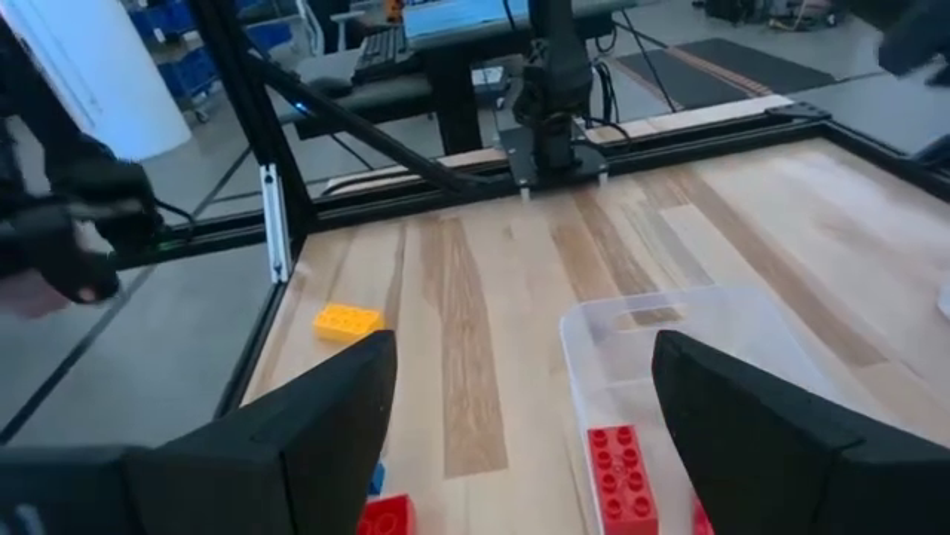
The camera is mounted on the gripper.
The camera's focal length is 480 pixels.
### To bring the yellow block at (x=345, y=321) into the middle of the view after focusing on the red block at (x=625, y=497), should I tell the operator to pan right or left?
Left

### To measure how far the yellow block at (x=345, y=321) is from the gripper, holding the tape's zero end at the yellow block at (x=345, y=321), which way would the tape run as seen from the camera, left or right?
Right

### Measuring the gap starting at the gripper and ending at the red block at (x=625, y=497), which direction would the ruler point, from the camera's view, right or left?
Right

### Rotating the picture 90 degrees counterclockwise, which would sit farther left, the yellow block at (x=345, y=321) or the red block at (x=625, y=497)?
The yellow block

